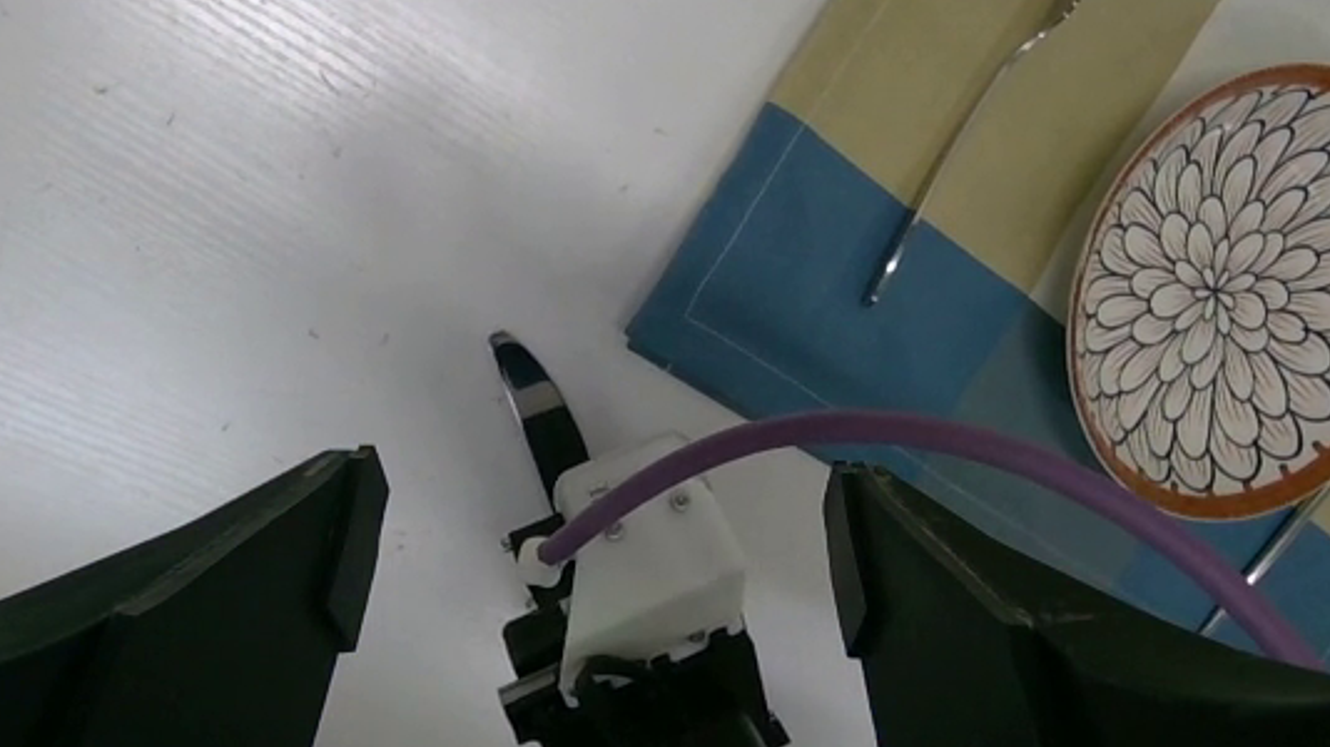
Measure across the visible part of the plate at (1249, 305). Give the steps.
Physical size ≈ 20.3 cm
Opposite edges: (1251, 75), (1251, 514)
Apparent size = 514 - 75 = 439 px
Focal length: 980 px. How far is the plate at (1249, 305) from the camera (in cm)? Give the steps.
Depth = focal length · physical size / apparent size = 980 · 20.3 / 439 = 45.3 cm
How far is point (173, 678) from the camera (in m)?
0.091
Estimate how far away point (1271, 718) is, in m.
0.049
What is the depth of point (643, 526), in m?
0.265
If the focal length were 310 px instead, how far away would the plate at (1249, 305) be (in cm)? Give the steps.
Depth = focal length · physical size / apparent size = 310 · 20.3 / 439 = 14.3 cm
